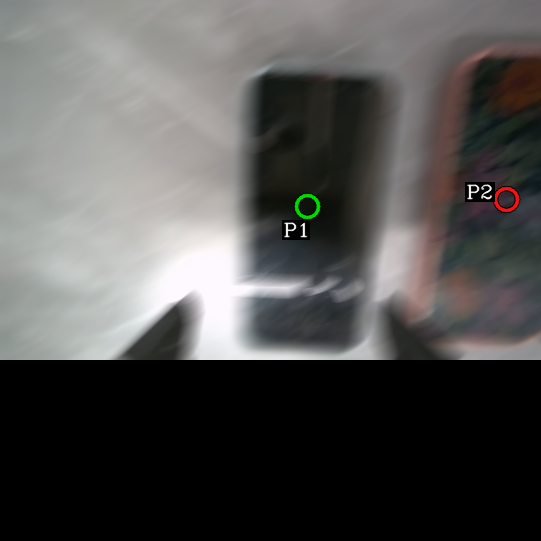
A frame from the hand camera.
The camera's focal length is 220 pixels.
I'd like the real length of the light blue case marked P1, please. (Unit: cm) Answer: 16.2 centimeters
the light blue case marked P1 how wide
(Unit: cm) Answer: 7.7 centimeters
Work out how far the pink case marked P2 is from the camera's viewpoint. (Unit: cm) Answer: 11.6 centimeters
